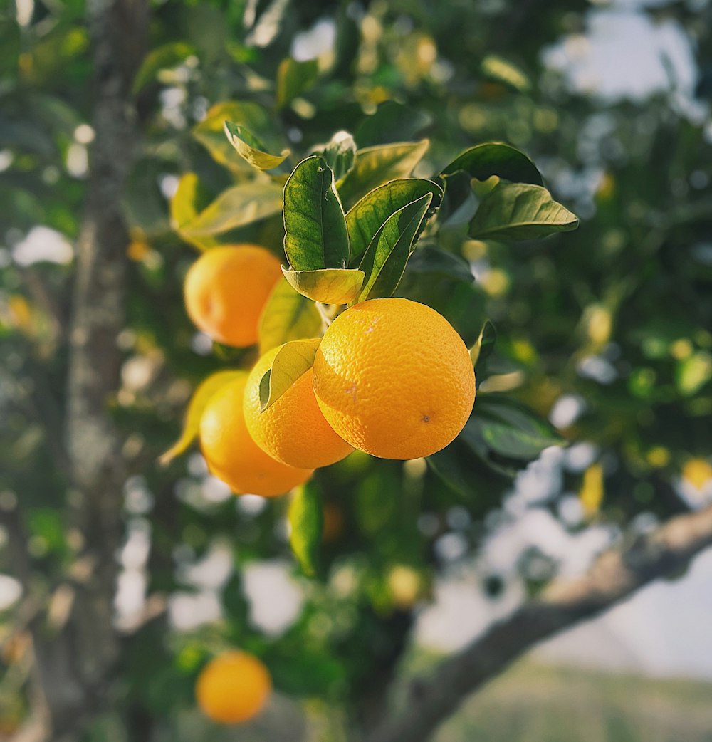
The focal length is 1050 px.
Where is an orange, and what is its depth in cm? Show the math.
Pixel: (394, 378)
Edges: (334, 320), (453, 438)
Size in pixels = sqrt((453 - 334)**2 + (438 - 320)**2) = 168 px
Physical size ~ 7.3 cm
Depth = focal length * physical size / size in pixels = 1050 * 7.3 / 168 = 45.6 cm
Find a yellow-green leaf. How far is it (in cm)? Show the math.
Pixel: (236, 208)
Edges: (181, 231), (281, 189)
Size in pixels = sqrt((281 - 181)**2 + (231 - 189)**2) = 108 px
Physical size ~ 5.9 cm
Depth = focal length * physical size / size in pixels = 1050 * 5.9 / 108 = 57.4 cm
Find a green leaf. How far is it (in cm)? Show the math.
Pixel: (314, 218)
Edges: (307, 157), (318, 268)
Size in pixels = sqrt((318 - 307)**2 + (268 - 157)**2) = 112 px
Physical size ~ 5.2 cm
Depth = focal length * physical size / size in pixels = 1050 * 5.2 / 112 = 48.8 cm
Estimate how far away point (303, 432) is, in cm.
48.9
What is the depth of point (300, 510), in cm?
61.3
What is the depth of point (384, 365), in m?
0.456
